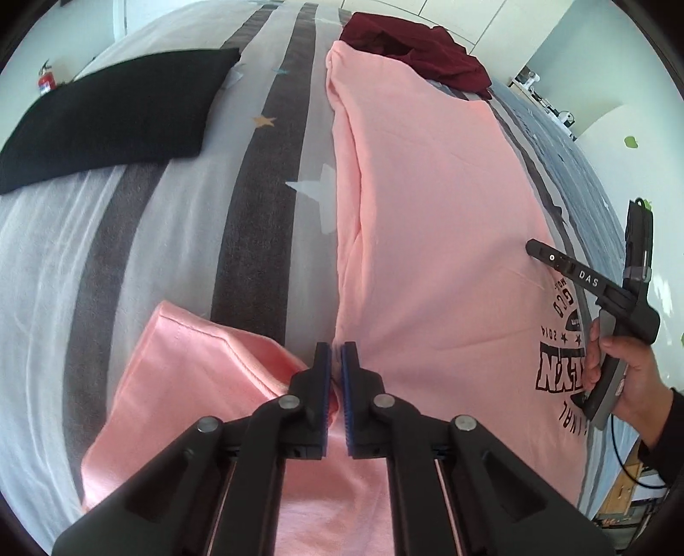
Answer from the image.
**For the spot at (x=137, y=388) and the pink cotton T-shirt near (x=428, y=240), which is farther from the camera?
1) the pink cotton T-shirt near (x=428, y=240)
2) the spot at (x=137, y=388)**
1

**Is it the spot at (x=439, y=424) or the spot at (x=343, y=88) that's farther from the camera?
1) the spot at (x=343, y=88)
2) the spot at (x=439, y=424)**
1

**More than 30 centimeters between the camera and the spot at (x=186, y=101)?
1) Yes
2) No**
2

**Tell me the distance from the viewpoint to the spot at (x=461, y=113).
1) 30.1 centimeters
2) 48.0 centimeters**
1

**How much farther into the scene does the spot at (x=180, y=122) lie than the spot at (x=298, y=481)?
1) 27.7 centimeters
2) 4.3 centimeters
3) 14.8 centimeters
4) 7.9 centimeters**
2

**If you measured straight from the spot at (x=186, y=101) to the spot at (x=298, y=481) with a ruler, what would you get?
1) 15.4 centimeters
2) 26.1 centimeters
3) 44.4 centimeters
4) 9.0 centimeters**
2

